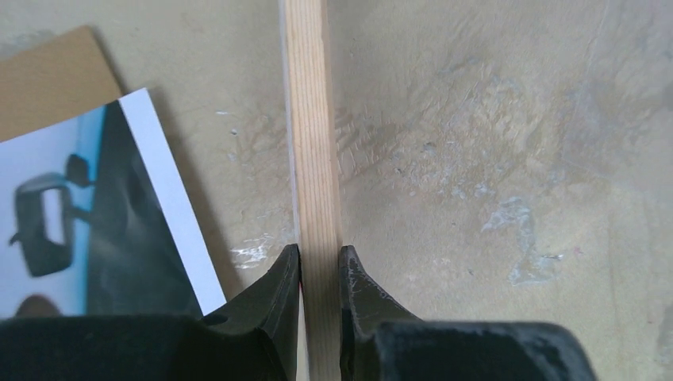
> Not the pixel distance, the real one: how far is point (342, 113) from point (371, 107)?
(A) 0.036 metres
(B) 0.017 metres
(B) 0.017 metres
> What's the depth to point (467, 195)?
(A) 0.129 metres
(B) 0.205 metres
(B) 0.205 metres
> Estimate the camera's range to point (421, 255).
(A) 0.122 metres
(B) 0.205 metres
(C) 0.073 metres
(B) 0.205 metres
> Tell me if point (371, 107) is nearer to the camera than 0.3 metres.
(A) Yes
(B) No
(A) Yes
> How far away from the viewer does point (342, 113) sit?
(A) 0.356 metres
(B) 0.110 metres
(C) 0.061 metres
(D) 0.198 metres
(D) 0.198 metres
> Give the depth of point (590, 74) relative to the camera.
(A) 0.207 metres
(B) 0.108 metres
(A) 0.207 metres
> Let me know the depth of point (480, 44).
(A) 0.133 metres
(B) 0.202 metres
(B) 0.202 metres
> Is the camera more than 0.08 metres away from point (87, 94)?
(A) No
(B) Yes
(B) Yes
